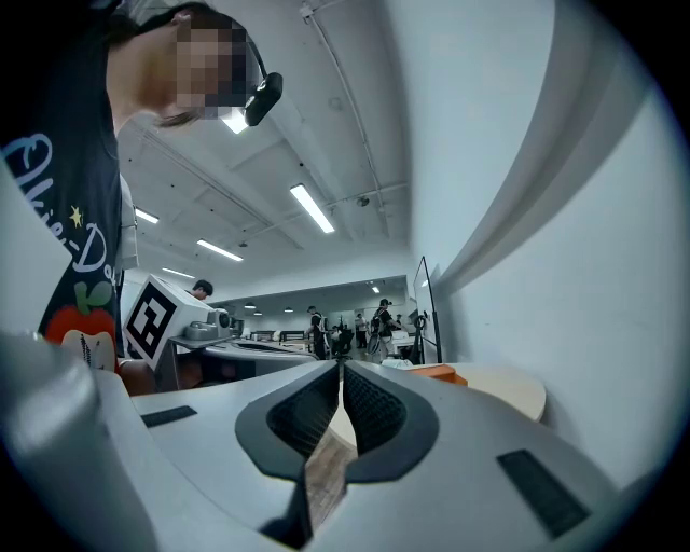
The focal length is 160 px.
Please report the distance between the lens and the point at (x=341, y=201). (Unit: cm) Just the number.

248

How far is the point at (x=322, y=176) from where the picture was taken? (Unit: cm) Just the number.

223

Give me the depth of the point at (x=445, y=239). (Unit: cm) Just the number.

117

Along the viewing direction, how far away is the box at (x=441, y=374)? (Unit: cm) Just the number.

61

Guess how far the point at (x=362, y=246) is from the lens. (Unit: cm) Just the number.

399

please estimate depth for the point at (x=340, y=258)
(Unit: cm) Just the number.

411

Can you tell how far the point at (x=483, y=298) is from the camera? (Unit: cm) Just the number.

93

